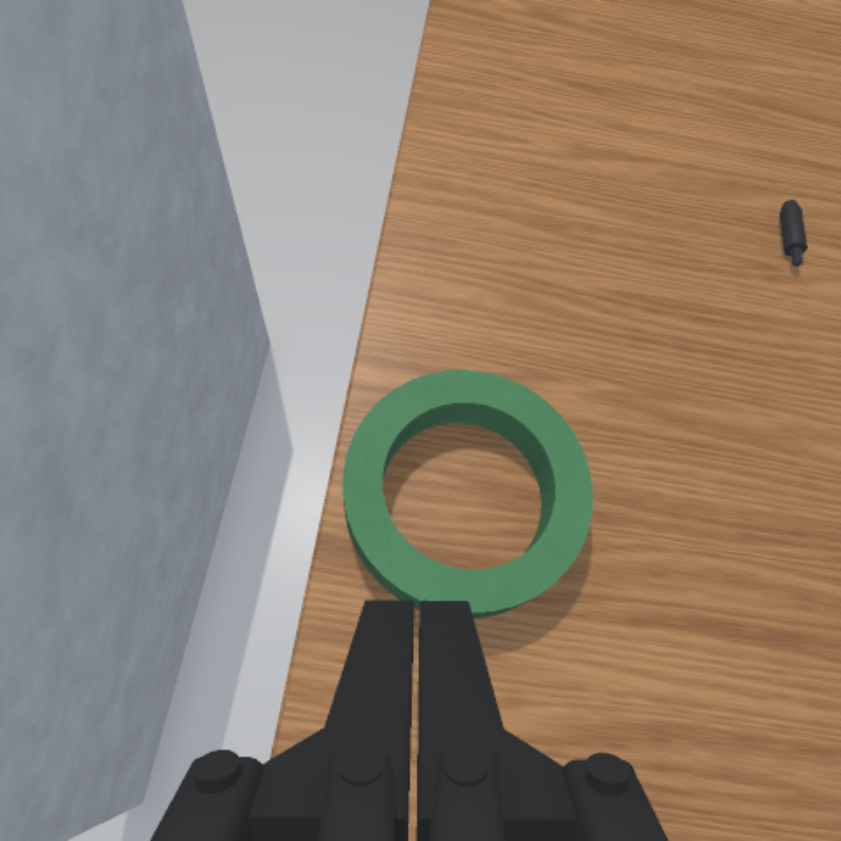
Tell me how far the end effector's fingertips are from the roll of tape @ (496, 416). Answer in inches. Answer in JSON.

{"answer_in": 7.5}

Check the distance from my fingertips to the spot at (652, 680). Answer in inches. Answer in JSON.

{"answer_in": 8.0}

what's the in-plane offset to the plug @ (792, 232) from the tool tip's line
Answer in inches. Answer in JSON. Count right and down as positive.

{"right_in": 8.7, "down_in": -3.8}

